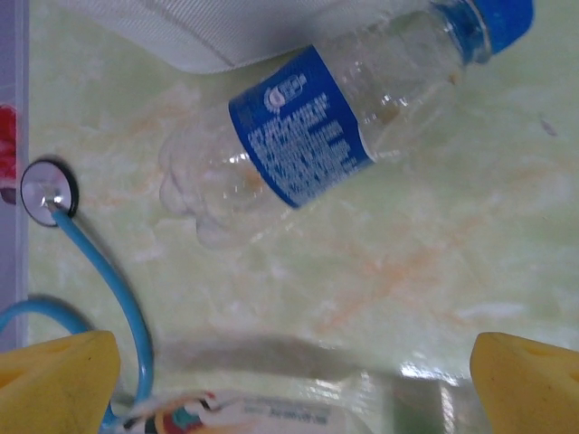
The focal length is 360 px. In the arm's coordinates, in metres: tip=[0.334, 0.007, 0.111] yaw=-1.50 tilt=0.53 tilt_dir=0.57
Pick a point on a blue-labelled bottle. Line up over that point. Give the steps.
Blue-labelled bottle: pixel (308, 127)
Where the gripper would land: (344, 264)
Gap right in the picture ≈ -0.005 m
Gap up in the picture ≈ 0.060 m
Picture right, in the arm's axes = (cos(yaw), sin(yaw)) = (cos(-1.50), sin(-1.50)) = (0.071, -0.997)
Picture up, in the arm's axes = (-sin(yaw), cos(yaw)) = (0.997, 0.071)
Move = gap right × picture right + gap up × picture up = -0.005 × (0.071, -0.997) + 0.060 × (0.997, 0.071) = (0.059, 0.009) m
Goal = tip + move = (0.334, 0.007) + (0.059, 0.009) = (0.393, 0.016) m
Length of the move = √(0.059² + 0.009²) = 0.060 m
Already lined up (within 0.02 m)? 0.060 ≥ 0.02, so no
